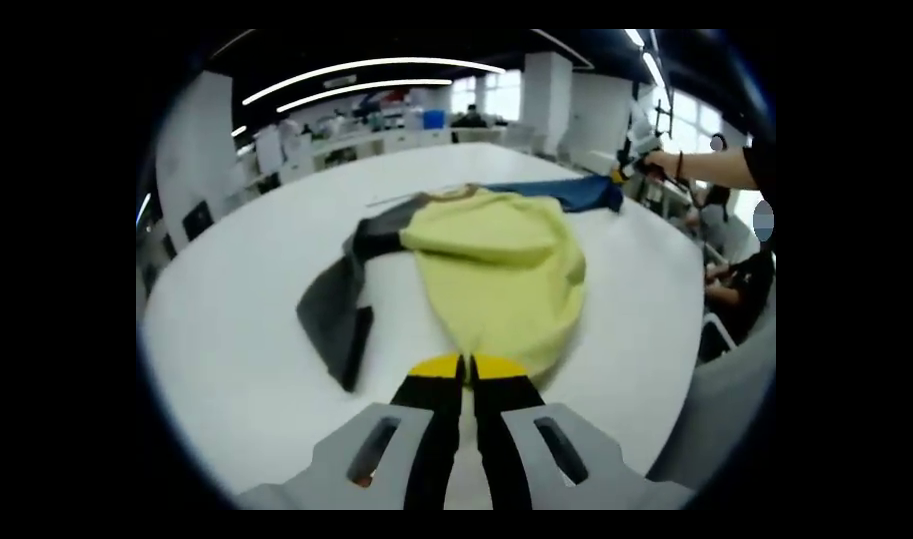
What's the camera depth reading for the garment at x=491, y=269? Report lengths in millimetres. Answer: Roughly 240 mm
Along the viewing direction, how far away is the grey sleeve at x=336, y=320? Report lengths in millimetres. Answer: Roughly 169 mm
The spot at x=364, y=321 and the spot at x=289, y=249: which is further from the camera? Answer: The spot at x=289, y=249
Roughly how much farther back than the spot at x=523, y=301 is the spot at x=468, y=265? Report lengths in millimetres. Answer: Roughly 56 mm
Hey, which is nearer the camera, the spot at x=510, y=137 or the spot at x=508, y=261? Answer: The spot at x=508, y=261
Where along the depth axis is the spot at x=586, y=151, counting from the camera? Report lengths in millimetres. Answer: Roughly 3542 mm
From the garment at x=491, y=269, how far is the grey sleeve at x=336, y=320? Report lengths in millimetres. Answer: Roughly 173 mm
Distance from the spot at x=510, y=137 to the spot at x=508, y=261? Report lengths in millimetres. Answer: Roughly 2425 mm
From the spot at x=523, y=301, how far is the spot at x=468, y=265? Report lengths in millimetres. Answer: Roughly 83 mm
